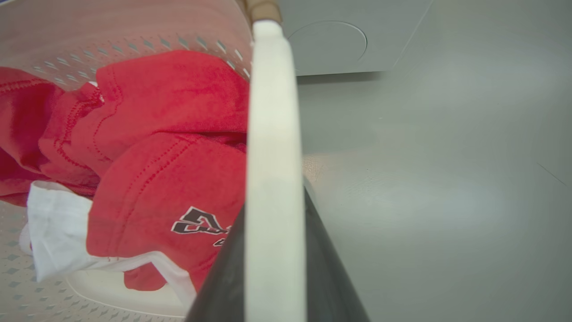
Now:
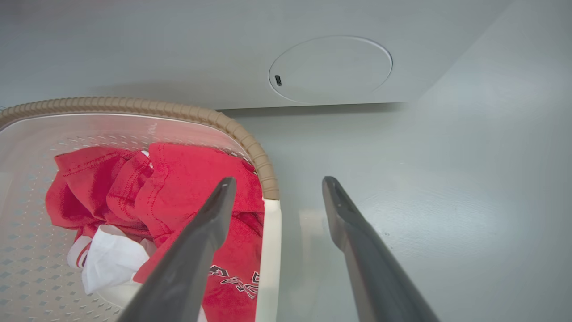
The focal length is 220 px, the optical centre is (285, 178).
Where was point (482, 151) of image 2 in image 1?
[471, 103]
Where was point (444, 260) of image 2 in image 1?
[442, 183]
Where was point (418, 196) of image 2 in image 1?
[422, 139]
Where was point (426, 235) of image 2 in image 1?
[428, 168]
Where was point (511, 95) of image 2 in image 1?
[493, 59]
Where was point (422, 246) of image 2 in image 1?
[425, 175]
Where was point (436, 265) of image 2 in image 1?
[436, 188]
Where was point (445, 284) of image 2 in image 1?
[442, 200]
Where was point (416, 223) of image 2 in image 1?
[420, 159]
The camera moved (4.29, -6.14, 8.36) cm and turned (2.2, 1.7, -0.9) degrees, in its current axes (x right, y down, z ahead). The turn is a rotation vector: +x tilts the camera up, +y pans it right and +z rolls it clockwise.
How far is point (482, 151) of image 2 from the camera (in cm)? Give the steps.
In image 1: (471, 103)
Lens distortion: too large to triangulate
Depth by eye ≈ 23.0 cm
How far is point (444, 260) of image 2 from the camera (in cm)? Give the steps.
In image 1: (442, 183)
Lens distortion: small
With the camera's turn undone = (442, 183) rotated by (-2.2, -1.7, 0.9) degrees = (432, 194)
Parallax in y = 194 - 260 = -66 px
Pixels from centre = 194 - 178 = 16 px
Depth = (focal length · move down - pixels from centre · move ahead) / parallax = (220 · (-6.14) - 16 · 8.36) / (-66) = (-1350.8 - 133.76) / (-66) = -1484.56 / (-66) = 22.5 cm
